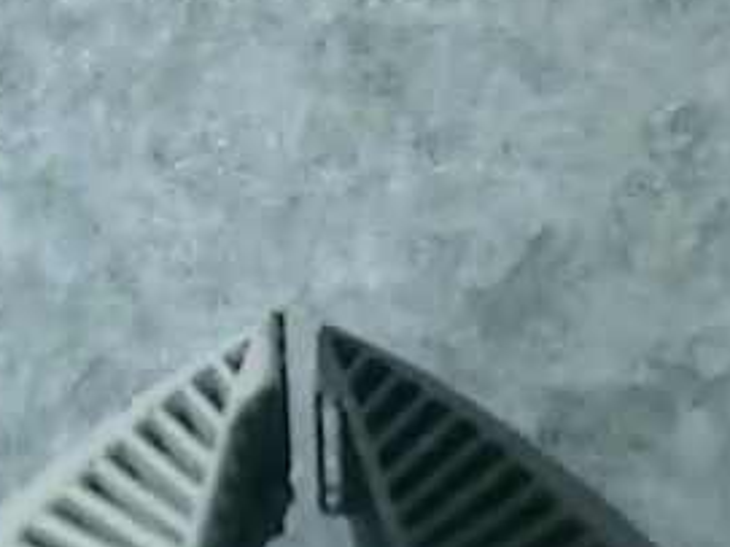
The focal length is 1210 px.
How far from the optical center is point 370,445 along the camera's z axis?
0.11 meters

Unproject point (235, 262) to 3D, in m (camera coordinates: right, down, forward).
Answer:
(-0.021, -0.002, 0.200)

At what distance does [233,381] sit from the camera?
115mm

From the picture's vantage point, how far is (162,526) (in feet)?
0.32

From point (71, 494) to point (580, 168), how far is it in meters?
0.14

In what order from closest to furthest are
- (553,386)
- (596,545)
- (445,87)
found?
(596,545) < (553,386) < (445,87)

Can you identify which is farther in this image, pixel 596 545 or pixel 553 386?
pixel 553 386

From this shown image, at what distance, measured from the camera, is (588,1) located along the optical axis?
0.23 m

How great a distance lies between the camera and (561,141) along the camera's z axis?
0.721 feet

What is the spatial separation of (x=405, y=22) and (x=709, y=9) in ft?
0.21

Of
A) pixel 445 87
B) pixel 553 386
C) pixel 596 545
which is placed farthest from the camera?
pixel 445 87

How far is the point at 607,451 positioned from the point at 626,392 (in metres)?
0.01

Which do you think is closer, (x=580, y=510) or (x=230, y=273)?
(x=580, y=510)

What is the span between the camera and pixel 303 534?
182 millimetres

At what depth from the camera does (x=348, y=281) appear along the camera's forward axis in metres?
0.20

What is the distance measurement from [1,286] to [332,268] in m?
0.05

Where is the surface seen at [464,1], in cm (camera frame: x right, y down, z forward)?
(1.9, -5.2, 23.1)

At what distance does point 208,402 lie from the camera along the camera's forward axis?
11.3 centimetres

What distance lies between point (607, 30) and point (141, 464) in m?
0.16

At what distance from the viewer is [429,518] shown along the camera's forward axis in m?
0.10

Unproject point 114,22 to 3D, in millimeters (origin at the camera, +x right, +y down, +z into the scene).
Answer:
(-45, -45, 217)

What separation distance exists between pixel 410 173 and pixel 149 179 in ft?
0.15

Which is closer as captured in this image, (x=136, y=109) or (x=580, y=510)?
(x=580, y=510)
